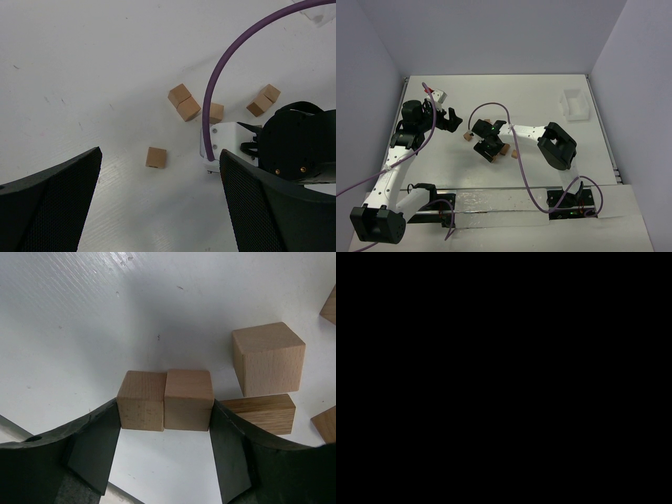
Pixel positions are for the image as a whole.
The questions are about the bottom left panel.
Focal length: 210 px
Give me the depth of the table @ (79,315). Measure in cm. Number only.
12.7
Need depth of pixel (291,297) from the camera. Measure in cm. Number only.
11.4
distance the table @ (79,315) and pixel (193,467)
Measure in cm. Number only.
18.0
